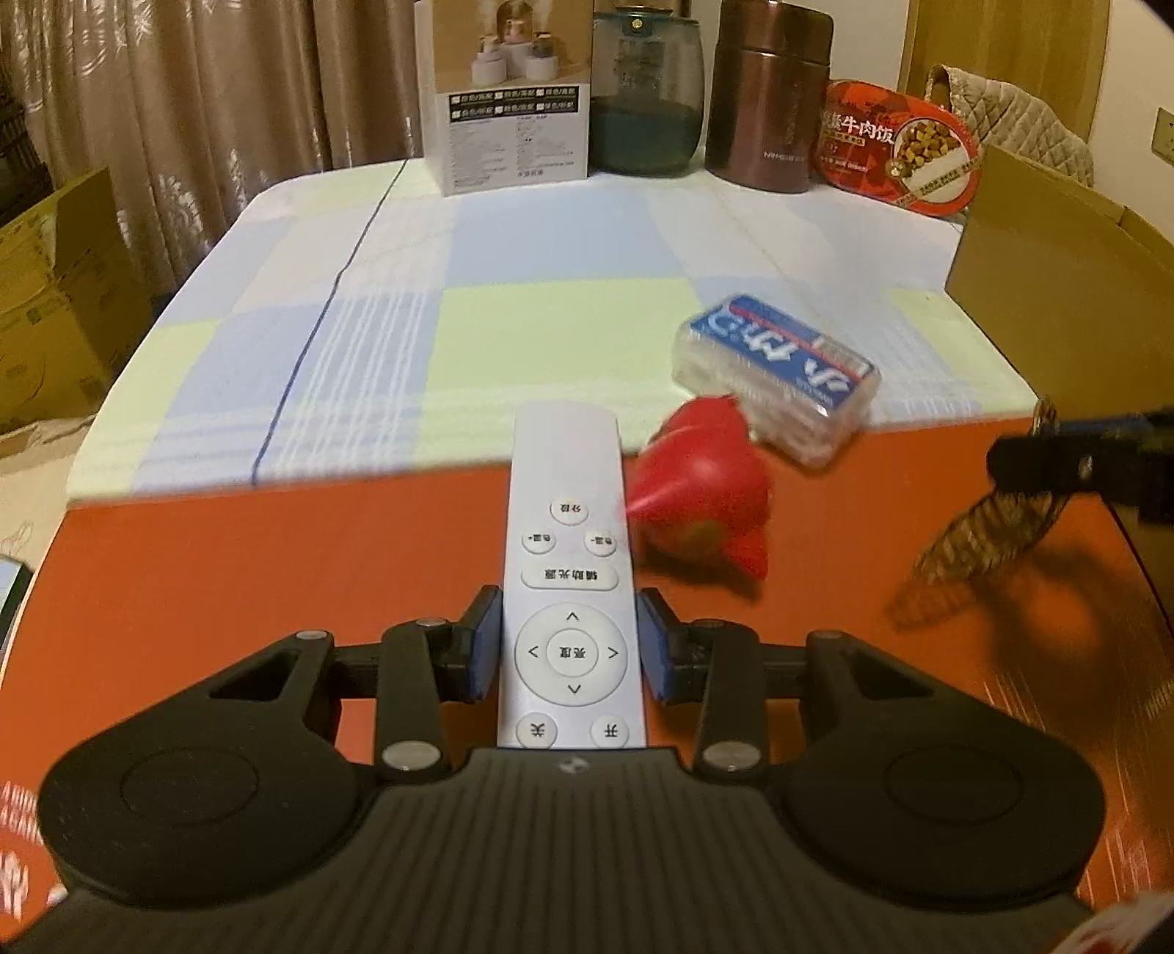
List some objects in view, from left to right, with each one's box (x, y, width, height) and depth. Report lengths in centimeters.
- cardboard box: [415, 0, 178, 195], 36.1 cm
- dark glass jar: [589, 7, 115, 168], 40.4 cm
- red toy: [627, 396, 143, 184], 15.8 cm
- clear plastic box: [672, 295, 208, 174], 20.1 cm
- brown metal thermos: [706, 0, 128, 192], 36.7 cm
- red food package: [815, 81, 165, 135], 43.6 cm

